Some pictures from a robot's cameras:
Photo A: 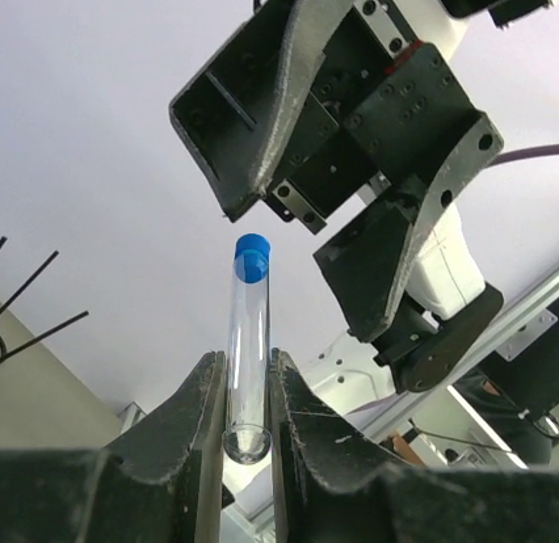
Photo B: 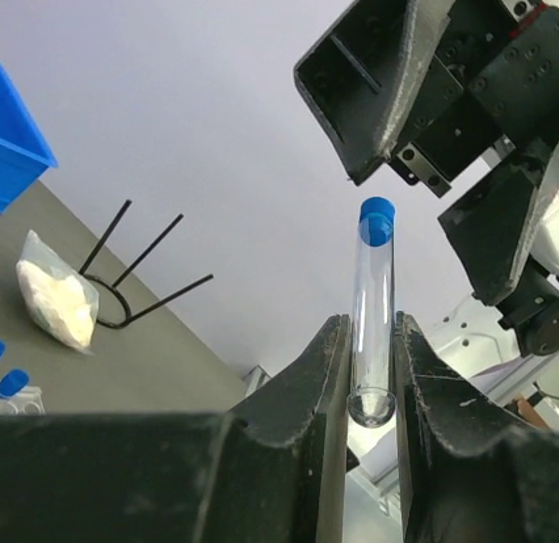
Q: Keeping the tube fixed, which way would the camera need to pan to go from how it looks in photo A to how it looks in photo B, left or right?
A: Left.
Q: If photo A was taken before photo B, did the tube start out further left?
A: Yes.
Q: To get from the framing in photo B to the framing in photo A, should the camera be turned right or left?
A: Right.
